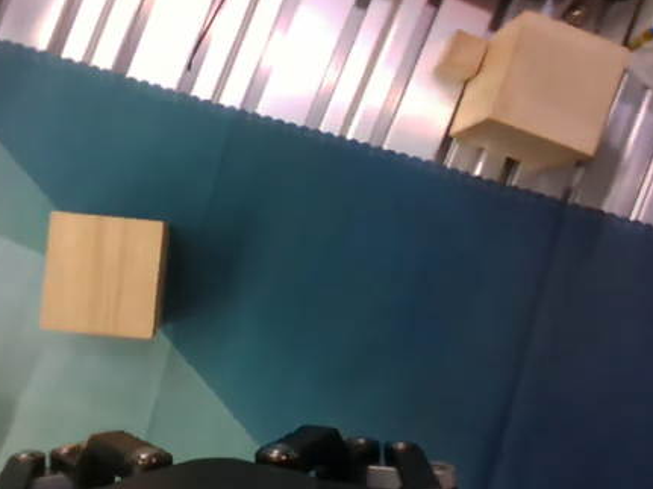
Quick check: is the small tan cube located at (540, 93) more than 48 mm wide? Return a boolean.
True
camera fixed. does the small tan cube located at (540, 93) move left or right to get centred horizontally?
left
